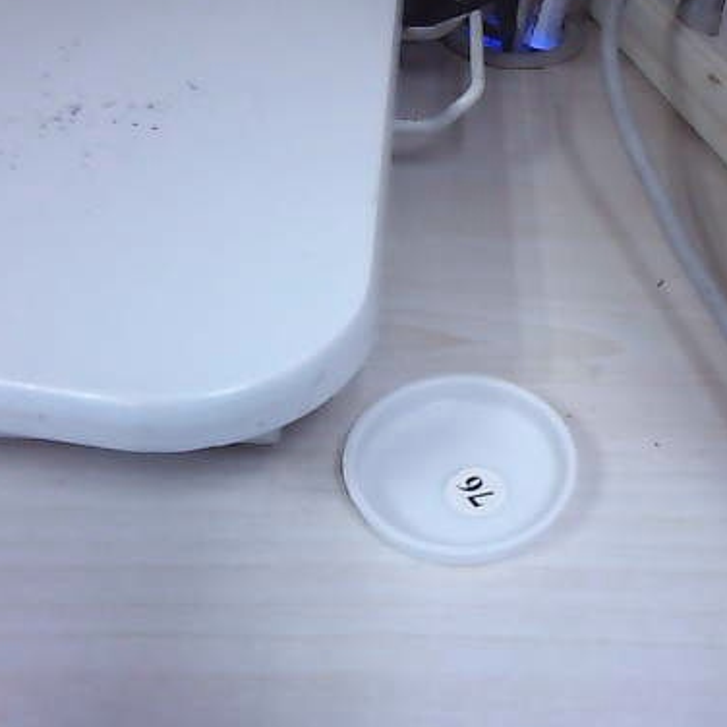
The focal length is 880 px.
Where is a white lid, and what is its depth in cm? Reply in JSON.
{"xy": [461, 465], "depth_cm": 27.0}
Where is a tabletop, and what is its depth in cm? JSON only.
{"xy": [91, 184], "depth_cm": 25.7}
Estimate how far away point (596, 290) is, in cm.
33.3
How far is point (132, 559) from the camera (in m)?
0.241
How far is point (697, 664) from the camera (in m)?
0.233
